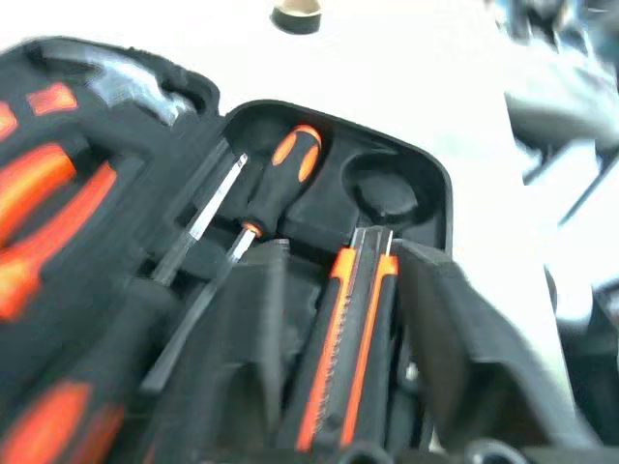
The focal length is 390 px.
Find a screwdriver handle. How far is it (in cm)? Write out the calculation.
Location: (293, 163)
Endpoints: (265, 170), (300, 190)
Size in the image = √((300 − 265)² + (190 − 170)²) = 40 px
Actual size ≈ 2.1 cm
Depth = focal length × actual size ÷ size in the image = 390 × 2.1 ÷ 40 = 20.5 cm
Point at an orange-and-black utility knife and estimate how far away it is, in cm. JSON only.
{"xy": [336, 408], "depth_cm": 13.4}
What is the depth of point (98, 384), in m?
0.12
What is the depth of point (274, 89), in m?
0.29
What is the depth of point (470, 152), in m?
0.28
